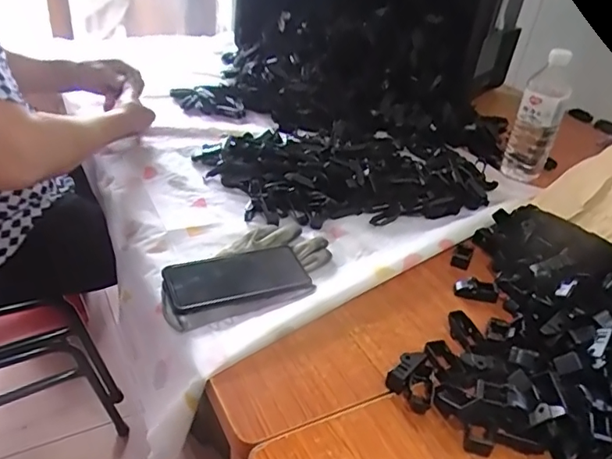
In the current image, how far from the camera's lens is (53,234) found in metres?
0.798

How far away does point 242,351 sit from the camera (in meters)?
0.539

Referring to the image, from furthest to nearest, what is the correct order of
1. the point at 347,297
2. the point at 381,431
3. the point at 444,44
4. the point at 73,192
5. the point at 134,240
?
the point at 444,44, the point at 73,192, the point at 134,240, the point at 347,297, the point at 381,431

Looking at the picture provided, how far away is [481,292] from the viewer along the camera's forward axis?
0.636m

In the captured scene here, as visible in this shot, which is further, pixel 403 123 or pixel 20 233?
pixel 403 123

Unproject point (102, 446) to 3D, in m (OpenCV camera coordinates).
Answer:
(-0.414, 0.441, 1.063)

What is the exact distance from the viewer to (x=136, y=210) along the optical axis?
0.721 metres

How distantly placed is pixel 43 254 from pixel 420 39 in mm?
759

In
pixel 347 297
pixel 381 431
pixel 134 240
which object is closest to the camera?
pixel 381 431

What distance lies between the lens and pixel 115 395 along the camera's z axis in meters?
1.025

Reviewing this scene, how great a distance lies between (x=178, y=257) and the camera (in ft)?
2.141

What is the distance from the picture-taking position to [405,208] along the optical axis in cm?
78.1

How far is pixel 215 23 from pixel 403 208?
1699 mm

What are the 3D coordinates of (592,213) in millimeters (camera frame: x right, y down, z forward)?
(324, -18, 608)

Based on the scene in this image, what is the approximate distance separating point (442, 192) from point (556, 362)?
1.154ft

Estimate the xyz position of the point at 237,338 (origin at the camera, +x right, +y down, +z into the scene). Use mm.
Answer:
(-71, 113, 548)

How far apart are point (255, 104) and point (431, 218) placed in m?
0.439

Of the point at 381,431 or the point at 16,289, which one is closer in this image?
the point at 381,431

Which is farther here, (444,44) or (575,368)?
(444,44)

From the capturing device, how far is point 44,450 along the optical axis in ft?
3.396

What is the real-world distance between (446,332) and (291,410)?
8.20 inches

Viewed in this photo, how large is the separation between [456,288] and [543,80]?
0.404 meters

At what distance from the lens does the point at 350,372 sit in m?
0.528
